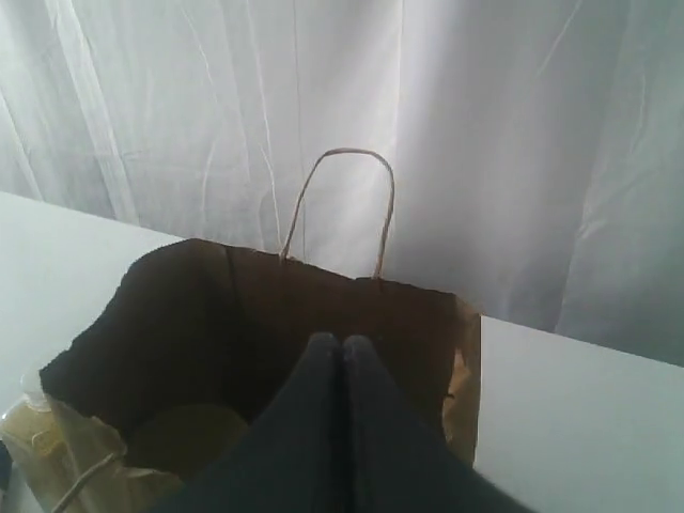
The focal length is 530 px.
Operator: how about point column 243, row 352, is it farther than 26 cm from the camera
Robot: yes
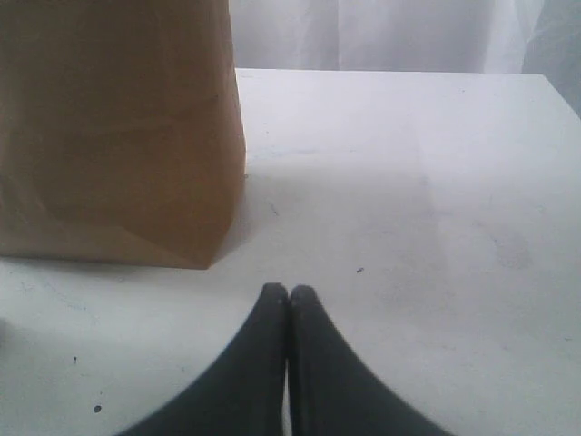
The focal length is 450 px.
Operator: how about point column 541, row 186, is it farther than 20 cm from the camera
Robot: yes
